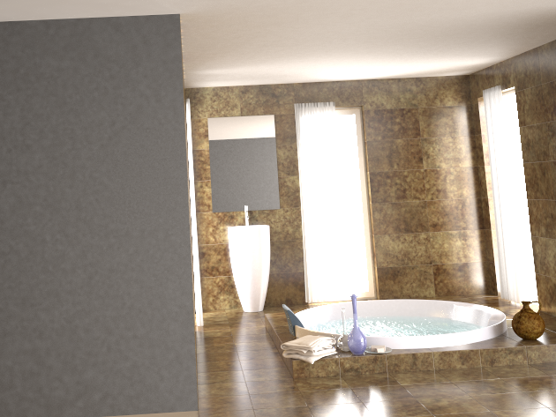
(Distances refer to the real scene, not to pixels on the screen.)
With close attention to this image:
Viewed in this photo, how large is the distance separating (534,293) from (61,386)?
5700 mm

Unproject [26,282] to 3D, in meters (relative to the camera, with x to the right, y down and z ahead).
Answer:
(-1.58, 0.46, 4.81)

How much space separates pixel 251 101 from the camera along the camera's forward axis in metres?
8.75

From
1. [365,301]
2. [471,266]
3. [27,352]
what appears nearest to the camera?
[27,352]

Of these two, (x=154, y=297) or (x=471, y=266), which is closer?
(x=154, y=297)

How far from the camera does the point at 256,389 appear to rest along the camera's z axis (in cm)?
539

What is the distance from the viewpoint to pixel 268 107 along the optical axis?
8.78 m

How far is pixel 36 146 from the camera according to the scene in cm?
479

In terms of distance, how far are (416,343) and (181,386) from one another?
1846mm

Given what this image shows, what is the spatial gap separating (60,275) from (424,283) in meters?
5.17

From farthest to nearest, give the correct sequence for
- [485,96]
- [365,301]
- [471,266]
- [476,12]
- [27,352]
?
[471,266]
[485,96]
[365,301]
[476,12]
[27,352]

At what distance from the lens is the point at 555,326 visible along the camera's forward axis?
7.12m

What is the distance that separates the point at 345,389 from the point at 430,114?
4.52 meters

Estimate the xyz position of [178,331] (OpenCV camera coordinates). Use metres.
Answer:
(-0.63, 0.75, 4.92)

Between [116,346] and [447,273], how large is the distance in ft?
16.7

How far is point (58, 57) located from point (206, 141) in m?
3.98

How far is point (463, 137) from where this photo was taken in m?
9.05

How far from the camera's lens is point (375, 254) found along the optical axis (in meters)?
8.97

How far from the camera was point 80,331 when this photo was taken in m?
4.85

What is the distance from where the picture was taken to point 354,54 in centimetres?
699

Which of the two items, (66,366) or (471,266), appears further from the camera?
(471,266)

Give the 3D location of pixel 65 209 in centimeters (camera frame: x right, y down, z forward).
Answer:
(-135, 1, 482)

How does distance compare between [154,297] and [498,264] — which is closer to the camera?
[154,297]
